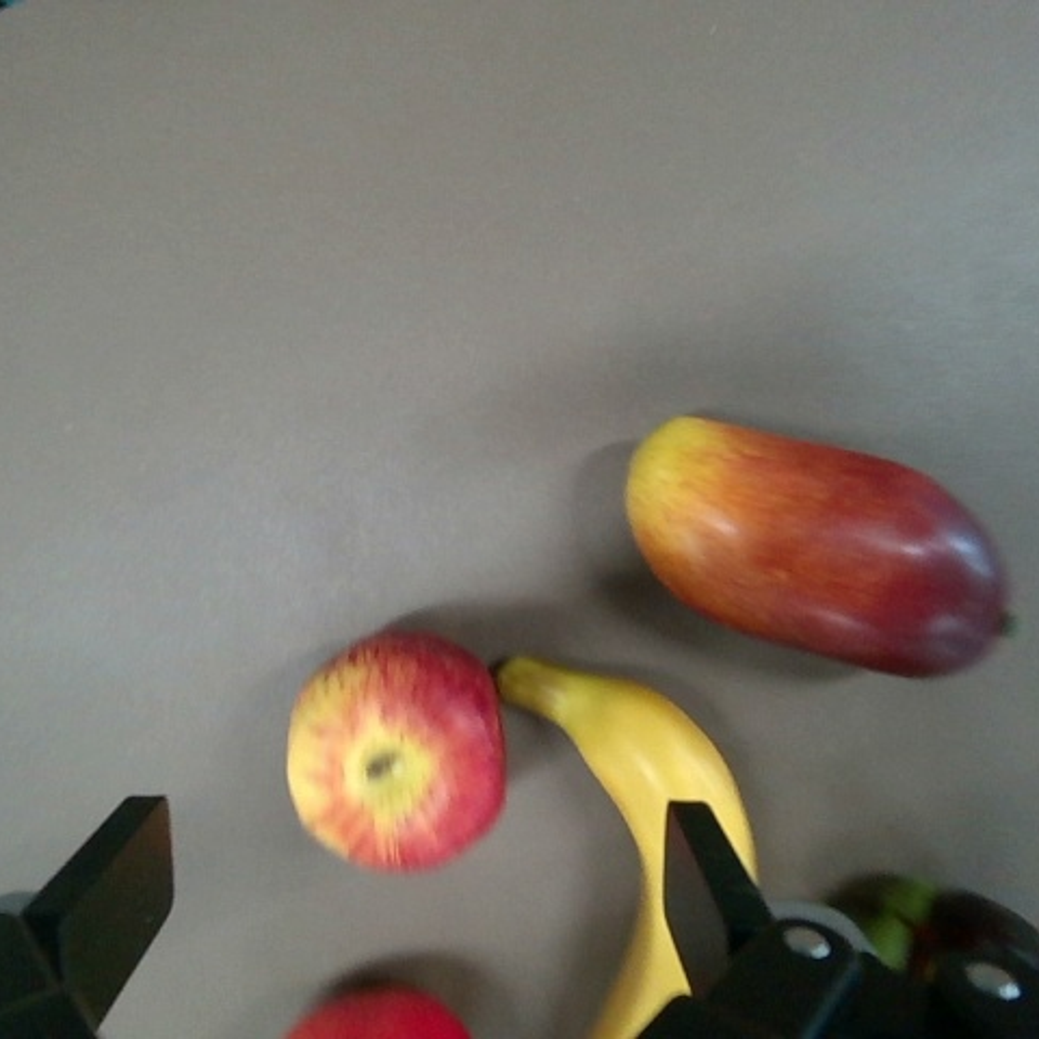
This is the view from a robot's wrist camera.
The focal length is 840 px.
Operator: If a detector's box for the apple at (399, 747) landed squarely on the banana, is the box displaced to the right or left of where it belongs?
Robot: Right.
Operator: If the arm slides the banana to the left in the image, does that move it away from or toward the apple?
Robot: Toward.
